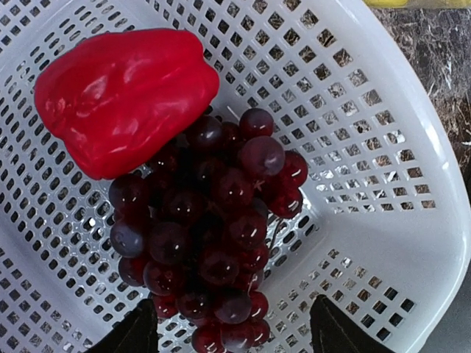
In this photo, the way the red pepper must go, left or right, to reach the basket located at x=377, y=242 is right.
For the basket located at x=377, y=242 versus the red pepper in the camera frame, the vertical direction is down.
